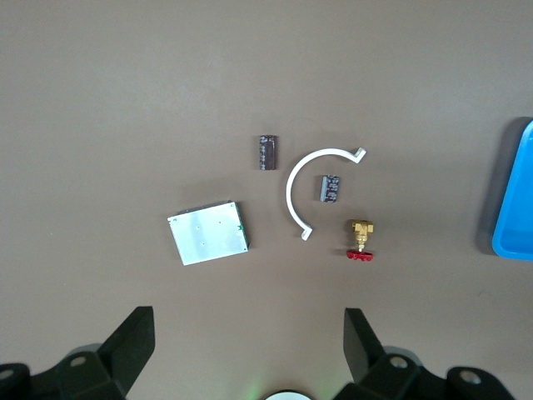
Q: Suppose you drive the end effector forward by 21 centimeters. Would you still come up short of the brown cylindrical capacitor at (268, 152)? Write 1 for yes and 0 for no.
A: 1
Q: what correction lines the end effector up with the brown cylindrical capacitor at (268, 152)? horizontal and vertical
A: 0.9 centimeters right and 11.6 centimeters up.
